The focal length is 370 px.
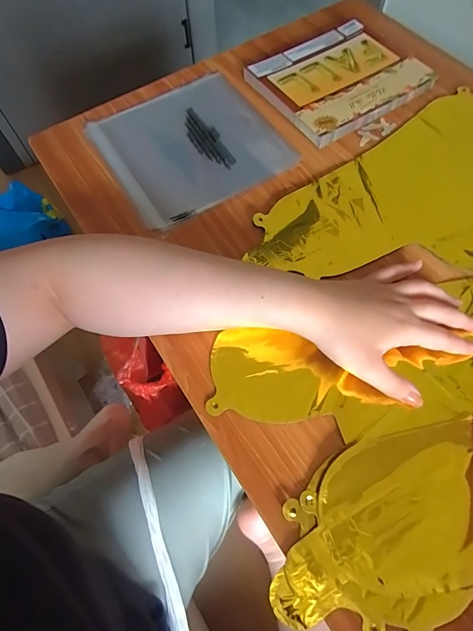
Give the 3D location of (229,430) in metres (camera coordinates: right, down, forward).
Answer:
(-0.006, 0.098, 0.317)

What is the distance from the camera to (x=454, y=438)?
301 mm

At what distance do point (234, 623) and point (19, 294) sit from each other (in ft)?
2.90

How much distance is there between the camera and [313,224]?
404 mm

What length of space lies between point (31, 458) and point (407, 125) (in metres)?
0.71

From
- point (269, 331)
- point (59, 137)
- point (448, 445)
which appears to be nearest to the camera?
point (448, 445)

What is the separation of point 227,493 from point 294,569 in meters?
0.27

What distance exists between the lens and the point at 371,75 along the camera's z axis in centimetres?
47.7

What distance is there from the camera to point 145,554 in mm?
442

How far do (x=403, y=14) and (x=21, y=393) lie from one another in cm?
101.7

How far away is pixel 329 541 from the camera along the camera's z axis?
27.7 cm

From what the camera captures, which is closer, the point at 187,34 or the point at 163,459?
the point at 163,459

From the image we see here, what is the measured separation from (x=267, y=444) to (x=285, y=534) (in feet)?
0.22

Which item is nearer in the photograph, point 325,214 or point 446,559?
point 446,559

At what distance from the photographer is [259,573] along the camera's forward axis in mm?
851

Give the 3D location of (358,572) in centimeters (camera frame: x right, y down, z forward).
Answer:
(8.8, 18.5, 26.8)

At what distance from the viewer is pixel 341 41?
50.6 cm

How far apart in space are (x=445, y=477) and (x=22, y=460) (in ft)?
1.92

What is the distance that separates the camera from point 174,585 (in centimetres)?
45.1

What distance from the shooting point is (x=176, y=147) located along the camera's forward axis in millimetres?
461

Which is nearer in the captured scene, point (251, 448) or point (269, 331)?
point (251, 448)

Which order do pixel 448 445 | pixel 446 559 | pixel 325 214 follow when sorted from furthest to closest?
1. pixel 325 214
2. pixel 448 445
3. pixel 446 559

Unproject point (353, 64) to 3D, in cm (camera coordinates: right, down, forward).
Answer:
(15.3, -32.8, 48.7)
